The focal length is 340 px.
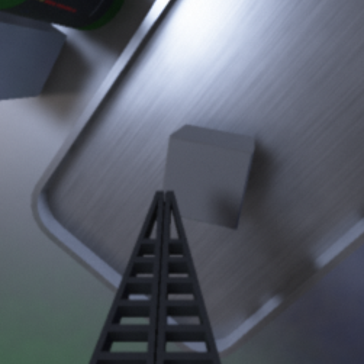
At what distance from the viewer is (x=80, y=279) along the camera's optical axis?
0.975ft

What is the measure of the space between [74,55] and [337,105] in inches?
7.12

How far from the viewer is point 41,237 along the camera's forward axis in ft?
0.961

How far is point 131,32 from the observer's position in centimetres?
22.5

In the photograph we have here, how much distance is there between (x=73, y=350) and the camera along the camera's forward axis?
1.061ft

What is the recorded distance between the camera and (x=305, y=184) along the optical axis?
22.9cm

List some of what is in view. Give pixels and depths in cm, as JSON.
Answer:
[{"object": "tray", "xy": [289, 78], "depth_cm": 21.1}, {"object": "cube", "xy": [209, 173], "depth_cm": 19.1}]

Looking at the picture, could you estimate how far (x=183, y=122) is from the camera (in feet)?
0.766

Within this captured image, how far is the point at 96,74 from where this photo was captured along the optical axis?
23.9 cm

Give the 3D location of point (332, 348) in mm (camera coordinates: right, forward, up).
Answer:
(113, 265, -124)

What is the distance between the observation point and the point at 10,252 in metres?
0.305

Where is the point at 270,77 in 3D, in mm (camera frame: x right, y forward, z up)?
(56, 213, 67)
